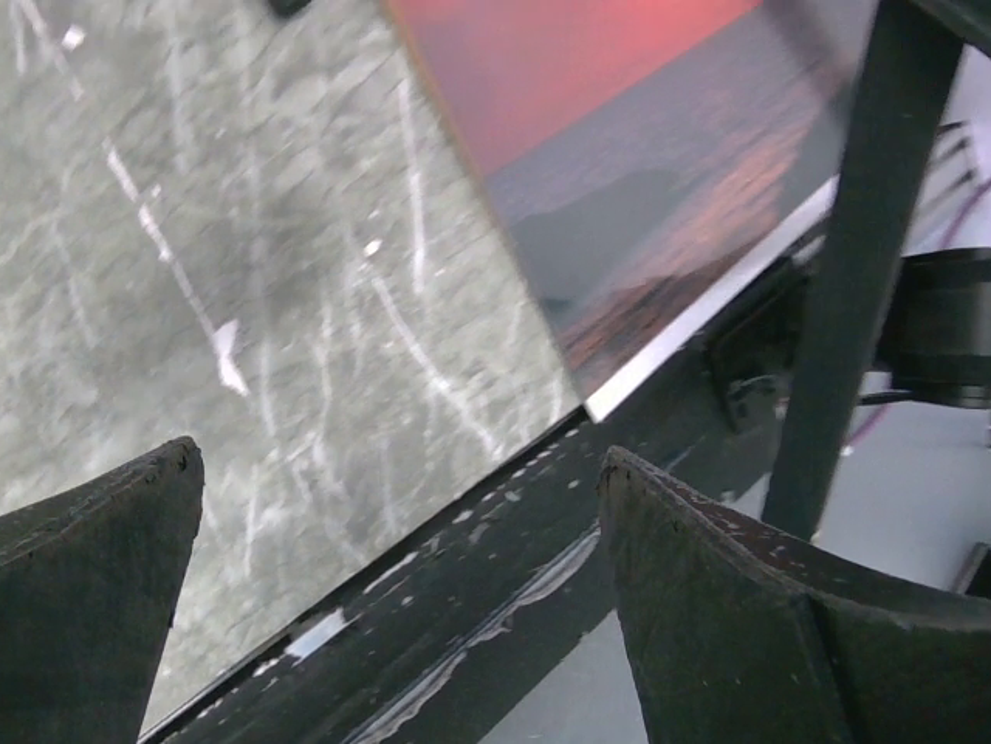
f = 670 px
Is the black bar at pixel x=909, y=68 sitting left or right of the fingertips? Right.
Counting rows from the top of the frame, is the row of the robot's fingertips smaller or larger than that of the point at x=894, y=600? Smaller.
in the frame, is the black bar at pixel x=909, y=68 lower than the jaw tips No.
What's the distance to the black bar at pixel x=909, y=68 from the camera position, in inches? 6.4 inches.
